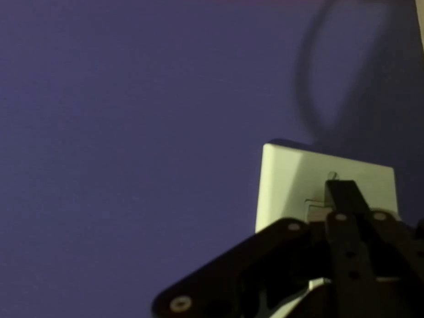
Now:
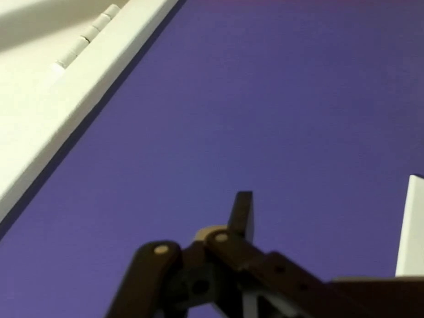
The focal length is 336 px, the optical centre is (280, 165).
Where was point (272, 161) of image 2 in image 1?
out of view
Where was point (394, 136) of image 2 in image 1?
[227, 74]
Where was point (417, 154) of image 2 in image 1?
[275, 105]
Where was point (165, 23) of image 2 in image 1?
out of view
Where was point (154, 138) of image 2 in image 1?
out of view
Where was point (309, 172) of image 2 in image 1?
[20, 187]
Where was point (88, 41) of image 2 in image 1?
out of view
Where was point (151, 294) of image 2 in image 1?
on the gripper
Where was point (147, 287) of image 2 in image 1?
on the gripper
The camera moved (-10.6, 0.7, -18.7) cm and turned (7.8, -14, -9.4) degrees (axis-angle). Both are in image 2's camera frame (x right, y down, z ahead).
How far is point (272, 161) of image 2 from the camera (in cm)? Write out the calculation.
In image 1: out of view, so can't triangulate
Depth: about 35.2 cm
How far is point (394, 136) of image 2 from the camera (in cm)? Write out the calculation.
In image 1: (227, 74)
Lens distortion: small
With the camera's turn undone = (227, 74) rotated by (-7.8, 14, 9.4) degrees = (321, 121)
Shift in x = 321 - 394 = -73 px
Pixels from centre = 321 - 280 = 41 px
Depth = (focal length * move right - pixels from centre * move ahead) / shift = (336 * (-10.6) - 41 * (-18.7)) / (-73) = (-3561.6 - (-766.7)) / (-73) = -2794.9 / (-73) = 38.3 cm
